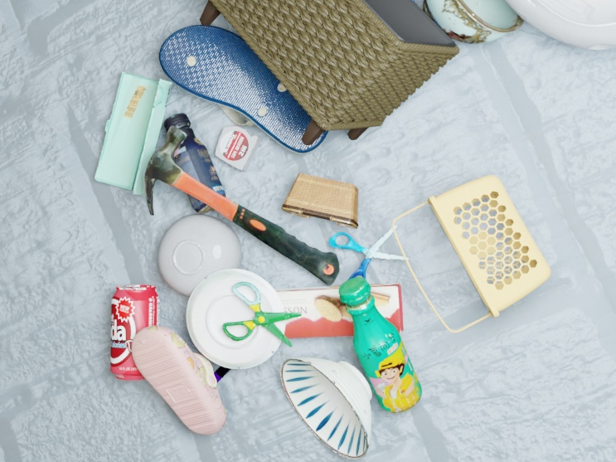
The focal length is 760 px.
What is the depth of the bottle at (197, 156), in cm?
120.1
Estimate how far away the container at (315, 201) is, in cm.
115.6
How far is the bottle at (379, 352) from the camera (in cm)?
108.2
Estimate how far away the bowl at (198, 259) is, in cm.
119.1
